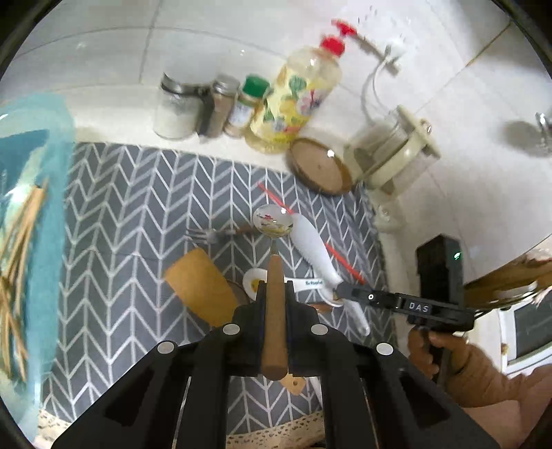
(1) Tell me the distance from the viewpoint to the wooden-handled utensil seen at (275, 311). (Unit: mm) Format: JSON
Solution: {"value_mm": 95}
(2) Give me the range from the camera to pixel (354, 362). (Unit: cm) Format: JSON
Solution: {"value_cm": 5.7}
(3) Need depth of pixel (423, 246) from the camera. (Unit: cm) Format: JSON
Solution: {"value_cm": 24.1}
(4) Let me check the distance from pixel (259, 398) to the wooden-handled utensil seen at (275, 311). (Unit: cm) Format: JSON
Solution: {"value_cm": 16.8}
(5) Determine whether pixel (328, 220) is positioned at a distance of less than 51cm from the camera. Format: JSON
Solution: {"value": true}
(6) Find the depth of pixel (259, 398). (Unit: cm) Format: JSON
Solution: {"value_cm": 18.1}
